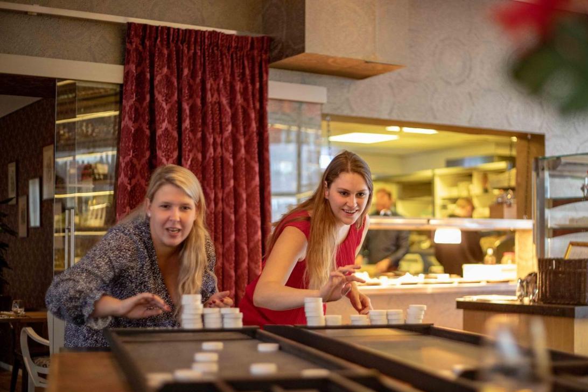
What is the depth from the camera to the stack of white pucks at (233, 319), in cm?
245.9
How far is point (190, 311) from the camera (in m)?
2.439
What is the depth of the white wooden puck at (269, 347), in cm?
199.4
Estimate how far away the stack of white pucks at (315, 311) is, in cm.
251.8
